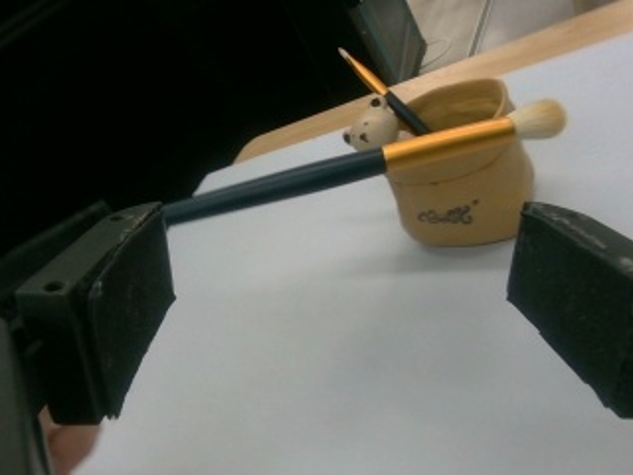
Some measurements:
Which is closest to the camera between the surface at (x=305, y=34) and the surface at (x=566, y=32)?
Options: the surface at (x=305, y=34) | the surface at (x=566, y=32)
the surface at (x=566, y=32)
Who's farther from the camera here, the surface at (x=392, y=78) or the surface at (x=289, y=333)?
Options: the surface at (x=392, y=78) | the surface at (x=289, y=333)
the surface at (x=392, y=78)
What's the distance from my viewpoint to the surface at (x=471, y=246)?
Options: 503 mm | 945 mm | 268 mm
268 mm
Along the viewing direction, how far away is the surface at (x=414, y=117)?
Options: 490 mm | 262 mm | 140 mm | 75 mm
262 mm
Now find how far the surface at (x=392, y=78) is from the surface at (x=566, y=32).
Options: 1342 mm | 899 mm
1342 mm
Give the 3D distance separating the surface at (x=289, y=333) and the surface at (x=471, y=246).
Options: 137 mm | 88 mm
137 mm
The surface at (x=414, y=117) and the surface at (x=305, y=34): distance?
Options: 3264 mm | 2021 mm | 1251 mm
1251 mm
distance from camera to the surface at (x=459, y=226)?
Options: 53 mm | 115 mm | 251 mm
251 mm
